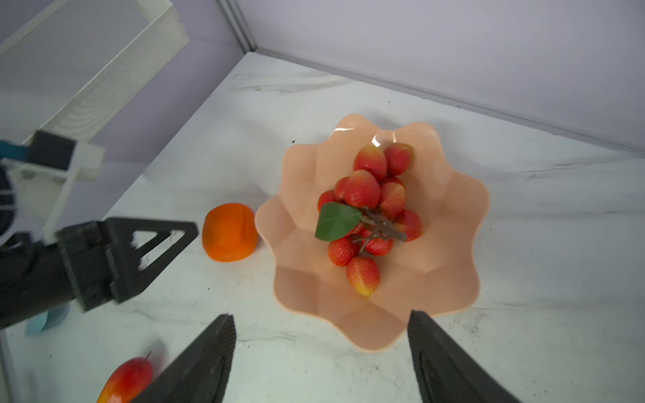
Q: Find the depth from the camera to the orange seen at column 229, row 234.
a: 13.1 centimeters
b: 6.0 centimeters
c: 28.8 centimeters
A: c
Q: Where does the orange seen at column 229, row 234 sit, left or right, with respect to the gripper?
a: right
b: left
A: b
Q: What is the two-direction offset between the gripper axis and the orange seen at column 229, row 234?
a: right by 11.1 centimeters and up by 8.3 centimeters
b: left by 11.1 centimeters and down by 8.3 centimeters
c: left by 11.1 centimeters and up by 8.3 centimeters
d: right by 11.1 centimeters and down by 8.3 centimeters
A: b
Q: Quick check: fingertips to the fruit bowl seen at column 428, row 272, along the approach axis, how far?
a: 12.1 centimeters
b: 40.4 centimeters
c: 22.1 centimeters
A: a
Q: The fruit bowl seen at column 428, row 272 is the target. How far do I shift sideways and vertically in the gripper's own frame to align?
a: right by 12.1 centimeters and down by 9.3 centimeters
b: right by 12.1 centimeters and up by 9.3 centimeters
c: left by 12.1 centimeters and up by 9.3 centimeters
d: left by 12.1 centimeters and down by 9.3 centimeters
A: a
